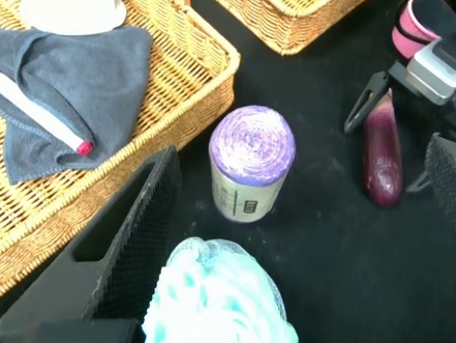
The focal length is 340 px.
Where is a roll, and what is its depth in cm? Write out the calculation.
Position in the image: (251, 144)
Edge pixels: (209, 146), (284, 179)
Span in the image = sqrt((284 - 209)**2 + (179 - 146)**2) = 82 px
True span ~ 5.9 cm
Distance = focal length * true span / span in the image = 340 * 5.9 / 82 = 24.5 cm
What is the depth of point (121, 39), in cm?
36.1
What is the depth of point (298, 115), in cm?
39.2
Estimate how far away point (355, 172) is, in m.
0.38
